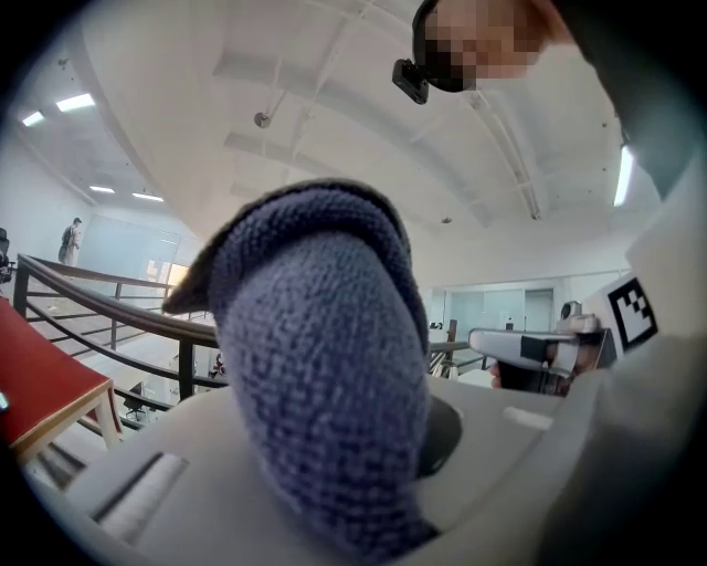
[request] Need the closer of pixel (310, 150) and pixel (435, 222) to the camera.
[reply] Closer: pixel (310, 150)
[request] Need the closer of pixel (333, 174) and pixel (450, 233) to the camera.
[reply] Closer: pixel (333, 174)
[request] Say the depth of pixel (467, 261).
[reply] Roughly 357 centimetres from the viewpoint.
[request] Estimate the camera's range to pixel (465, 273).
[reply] 361 centimetres or so.
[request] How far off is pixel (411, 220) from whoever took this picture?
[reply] Pixel (411, 220) sits about 387 centimetres away.
